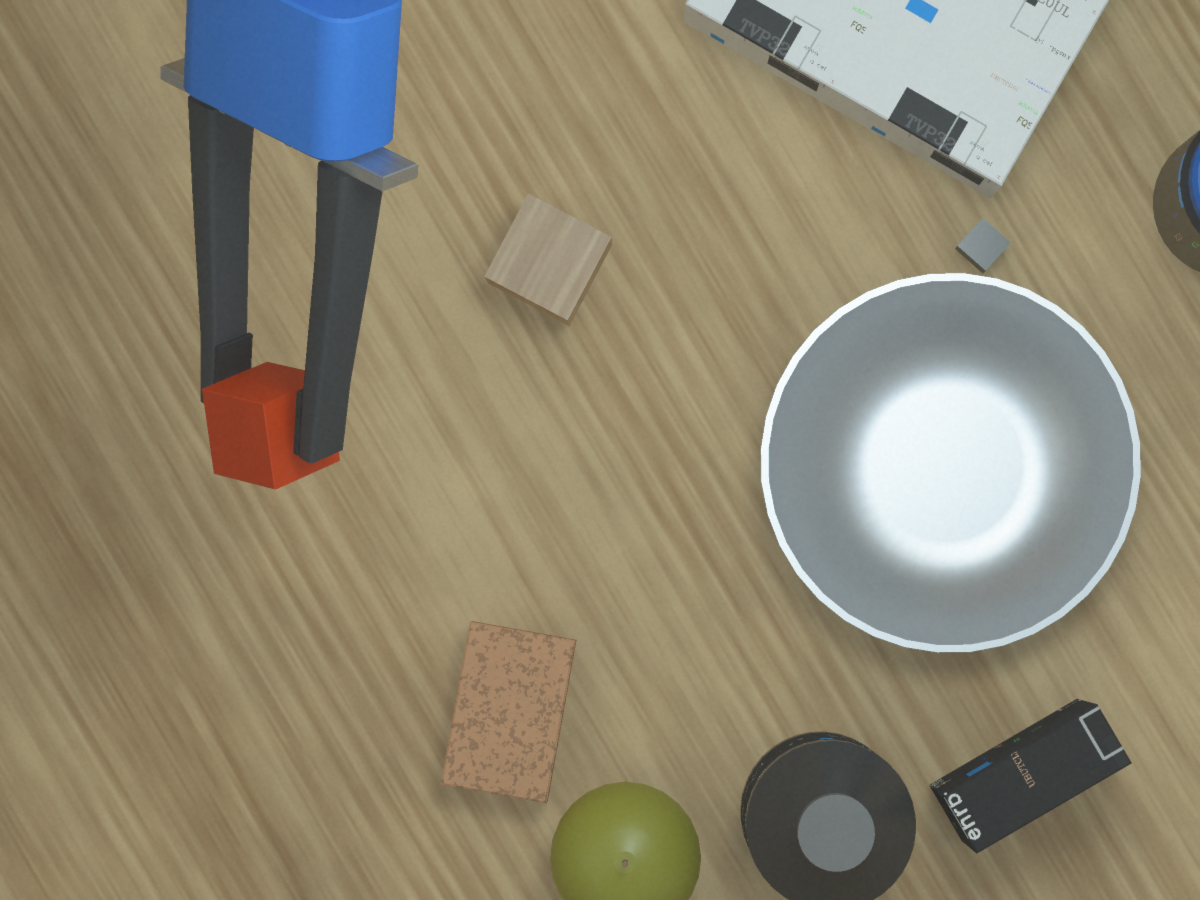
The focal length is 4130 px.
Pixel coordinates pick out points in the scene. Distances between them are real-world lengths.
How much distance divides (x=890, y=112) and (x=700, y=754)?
0.938 feet

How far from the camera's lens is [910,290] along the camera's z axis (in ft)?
5.718

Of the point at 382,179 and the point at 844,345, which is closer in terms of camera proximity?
the point at 382,179

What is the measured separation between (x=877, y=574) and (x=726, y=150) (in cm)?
19.3

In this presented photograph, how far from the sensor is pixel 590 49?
1.779m

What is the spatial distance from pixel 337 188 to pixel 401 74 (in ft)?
1.027

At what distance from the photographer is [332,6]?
1.448 metres

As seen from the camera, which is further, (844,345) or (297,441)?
(844,345)

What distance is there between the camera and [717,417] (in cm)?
177.3

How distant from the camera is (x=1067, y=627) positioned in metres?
1.769

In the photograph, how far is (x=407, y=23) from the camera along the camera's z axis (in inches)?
70.10

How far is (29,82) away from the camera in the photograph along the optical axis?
5.845 ft

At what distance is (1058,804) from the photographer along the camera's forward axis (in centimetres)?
168.4

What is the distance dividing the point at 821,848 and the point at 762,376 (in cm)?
24.7

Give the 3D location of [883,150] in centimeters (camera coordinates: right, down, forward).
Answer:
(12.2, -12.9, 177.6)

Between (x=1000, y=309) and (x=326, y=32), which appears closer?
(x=326, y=32)

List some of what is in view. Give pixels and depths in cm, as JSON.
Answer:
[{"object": "bowl", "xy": [950, 462], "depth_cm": 176.8}, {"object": "box", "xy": [508, 712], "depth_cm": 174.5}]

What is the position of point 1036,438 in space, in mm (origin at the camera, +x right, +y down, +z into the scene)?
(187, -5, 1767)
